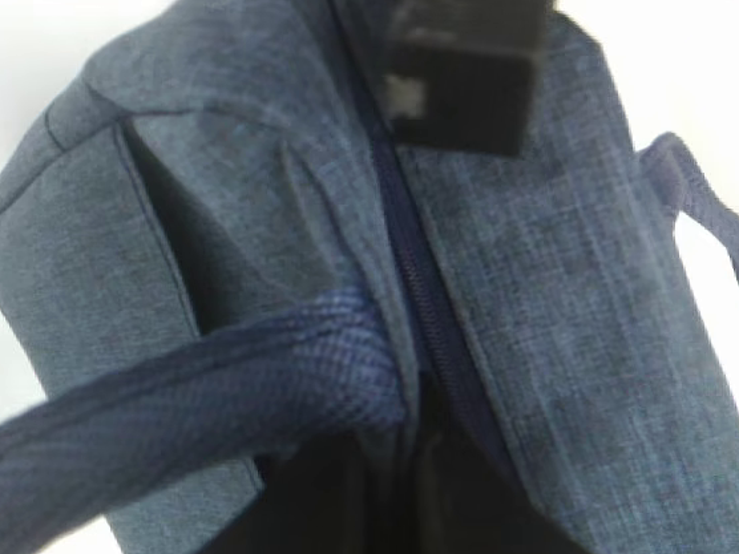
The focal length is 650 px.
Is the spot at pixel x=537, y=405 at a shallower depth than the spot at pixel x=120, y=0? Yes.
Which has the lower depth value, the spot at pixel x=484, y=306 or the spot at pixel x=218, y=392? Looking at the spot at pixel x=484, y=306 and the spot at pixel x=218, y=392, what sits nearer the lens is the spot at pixel x=218, y=392.
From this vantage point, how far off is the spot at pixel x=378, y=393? The spot at pixel x=378, y=393 is at a depth of 9.5 centimeters.
